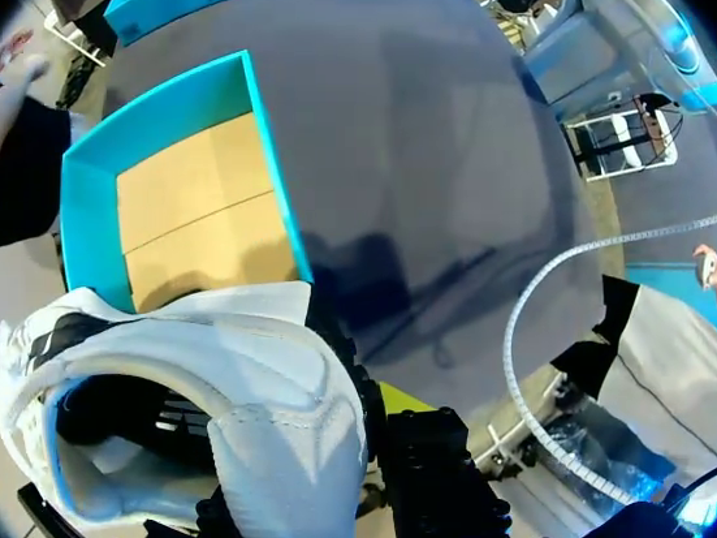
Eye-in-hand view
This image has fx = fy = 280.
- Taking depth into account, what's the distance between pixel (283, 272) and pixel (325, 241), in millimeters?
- 74 mm
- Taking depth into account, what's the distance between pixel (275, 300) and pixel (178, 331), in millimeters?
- 45 mm
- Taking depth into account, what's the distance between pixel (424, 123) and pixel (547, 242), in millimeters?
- 327 mm
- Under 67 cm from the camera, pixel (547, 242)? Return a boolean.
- true
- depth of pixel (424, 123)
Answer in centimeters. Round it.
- Maybe 41 cm.
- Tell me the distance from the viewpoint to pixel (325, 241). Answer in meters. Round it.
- I'd estimate 0.38 m.
